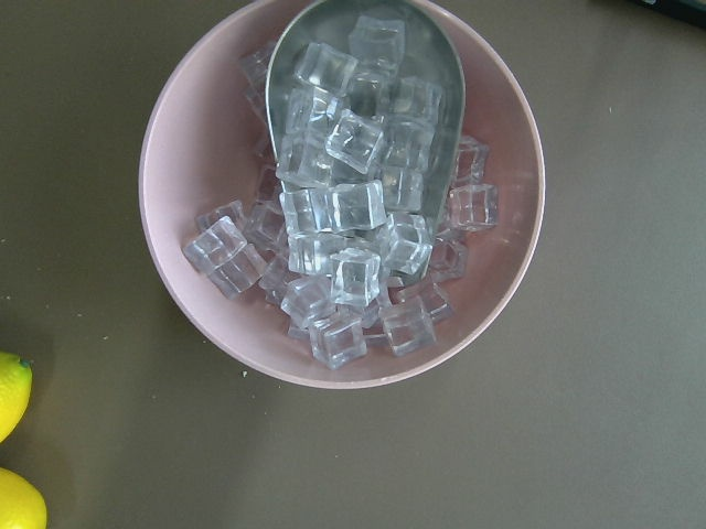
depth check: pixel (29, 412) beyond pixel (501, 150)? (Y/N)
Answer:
Y.
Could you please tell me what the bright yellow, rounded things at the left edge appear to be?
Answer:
They appear to be lemons.
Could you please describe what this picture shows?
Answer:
A pink bowl holding clear ice cubes and a grey metal scoop sits on a grey-brown surface, with two yellow lemon-like fruits partly visible at the left edge.
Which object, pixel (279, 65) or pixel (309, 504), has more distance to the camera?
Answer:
pixel (309, 504)
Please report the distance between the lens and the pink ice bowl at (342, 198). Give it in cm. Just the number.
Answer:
25.7
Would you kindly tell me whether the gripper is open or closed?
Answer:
I'm sorry, but the gripper's jaws can't be clearly seen in this photo, so I can't tell whether it is open or closed.
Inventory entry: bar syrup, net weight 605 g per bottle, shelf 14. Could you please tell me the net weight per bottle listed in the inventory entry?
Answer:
The listed net weight is 605 g per bottle.
